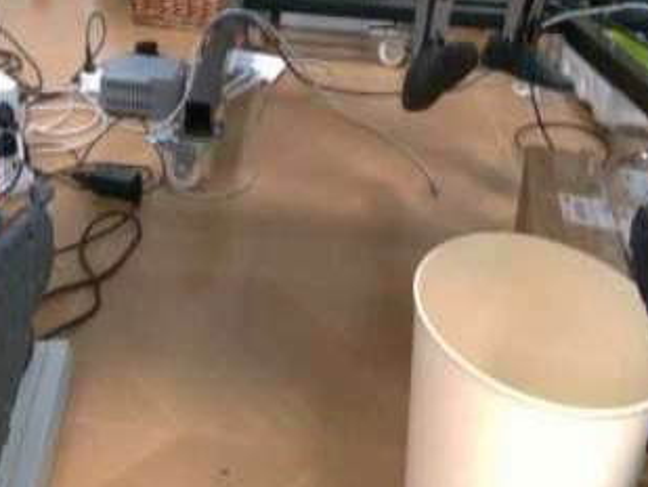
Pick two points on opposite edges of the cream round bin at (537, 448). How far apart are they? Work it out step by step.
Physical size ≈ 18.9 cm
Opposite edges: (409, 443), (644, 454)
Size in pixels = √((644 - 409)² + (454 - 443)²) = 235 px
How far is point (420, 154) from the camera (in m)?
1.482
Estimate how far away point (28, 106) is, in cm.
157.5
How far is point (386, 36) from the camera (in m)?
1.877
